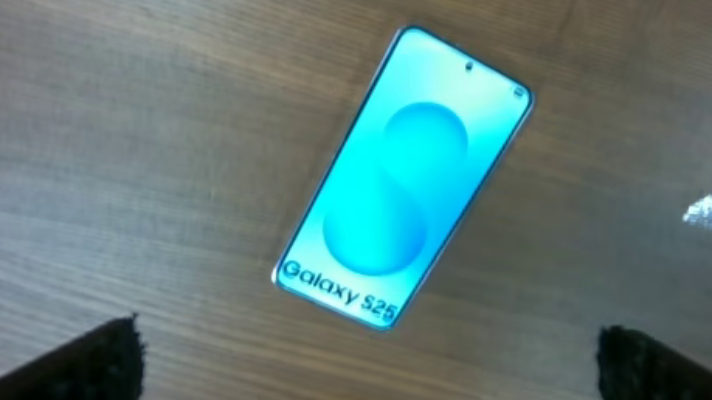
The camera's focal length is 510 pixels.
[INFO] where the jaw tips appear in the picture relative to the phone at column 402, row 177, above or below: below
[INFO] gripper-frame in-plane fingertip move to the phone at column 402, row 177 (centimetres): right: 1 and down: 4
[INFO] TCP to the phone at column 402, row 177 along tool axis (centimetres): 15
